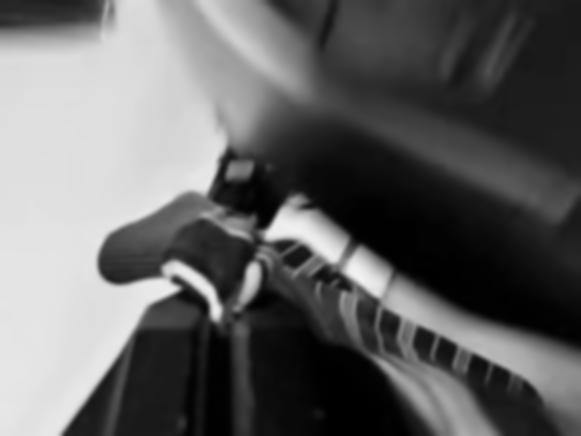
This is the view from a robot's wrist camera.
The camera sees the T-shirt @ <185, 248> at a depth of 4 inches.
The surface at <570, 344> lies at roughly 5 inches from the camera.
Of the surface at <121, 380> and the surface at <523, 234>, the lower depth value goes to the surface at <121, 380>.
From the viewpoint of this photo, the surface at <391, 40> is 4 inches away.
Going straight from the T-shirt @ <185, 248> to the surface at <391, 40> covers 2 inches.
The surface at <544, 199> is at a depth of 4 inches.
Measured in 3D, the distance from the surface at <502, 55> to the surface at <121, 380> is 4 inches.
